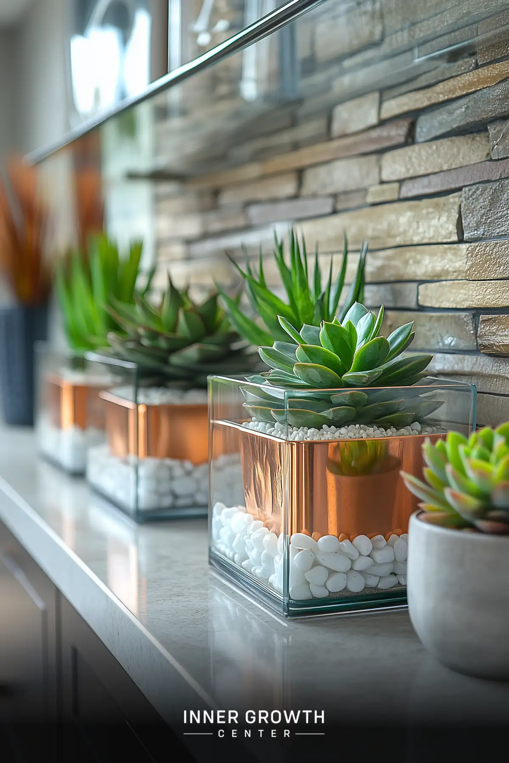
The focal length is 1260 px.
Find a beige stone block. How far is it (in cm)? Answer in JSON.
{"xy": [390, 225], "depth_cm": 102.1}
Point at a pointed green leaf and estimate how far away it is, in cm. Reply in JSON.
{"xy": [317, 375], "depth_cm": 77.8}
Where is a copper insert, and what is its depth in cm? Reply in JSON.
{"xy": [329, 484], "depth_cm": 76.6}
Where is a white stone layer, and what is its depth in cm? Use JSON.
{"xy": [338, 431], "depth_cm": 76.8}
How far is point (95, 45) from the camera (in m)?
1.272
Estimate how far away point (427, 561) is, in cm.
69.0
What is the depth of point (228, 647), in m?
0.741
